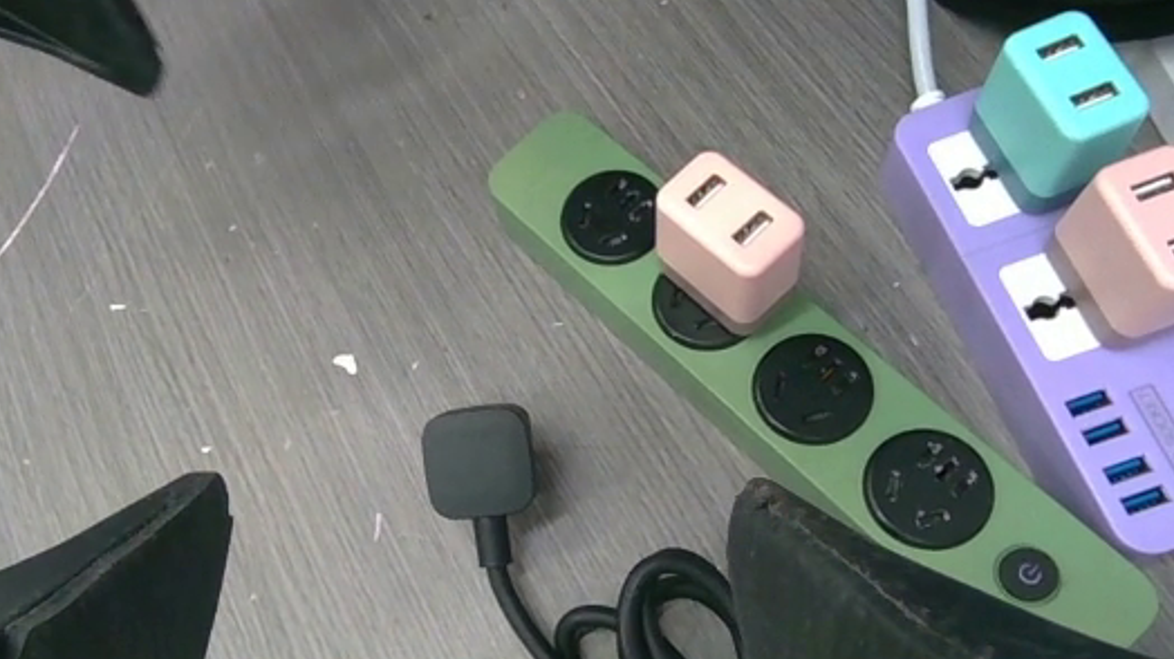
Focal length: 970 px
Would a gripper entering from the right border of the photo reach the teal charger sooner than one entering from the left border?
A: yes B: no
A: yes

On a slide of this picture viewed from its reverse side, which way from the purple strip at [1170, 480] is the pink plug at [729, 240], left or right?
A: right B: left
A: right

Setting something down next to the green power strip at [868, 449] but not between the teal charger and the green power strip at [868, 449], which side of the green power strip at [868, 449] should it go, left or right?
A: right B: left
B: left

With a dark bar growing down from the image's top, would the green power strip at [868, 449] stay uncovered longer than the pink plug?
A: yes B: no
A: yes

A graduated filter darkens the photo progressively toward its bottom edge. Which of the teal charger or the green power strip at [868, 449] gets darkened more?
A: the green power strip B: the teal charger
A: the green power strip

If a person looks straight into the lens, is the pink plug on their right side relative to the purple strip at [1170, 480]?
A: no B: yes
B: yes

